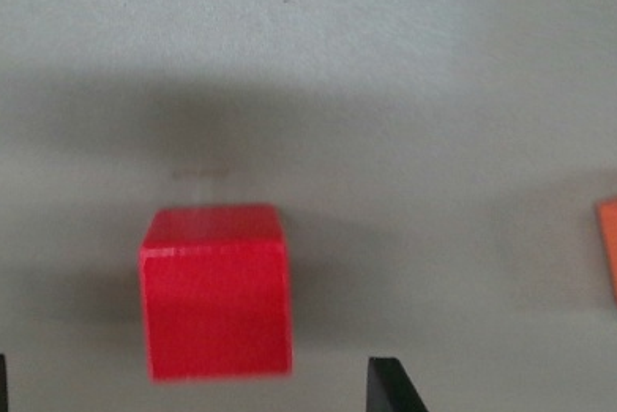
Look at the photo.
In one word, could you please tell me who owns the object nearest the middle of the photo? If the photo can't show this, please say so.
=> Unknown
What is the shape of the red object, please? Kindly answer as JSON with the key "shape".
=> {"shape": "cube"}
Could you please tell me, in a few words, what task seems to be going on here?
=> Picking up a block
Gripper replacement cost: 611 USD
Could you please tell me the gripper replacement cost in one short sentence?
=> The gripper replacement cost is 611 USD.
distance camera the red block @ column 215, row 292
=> I'd say 21.1 cm.
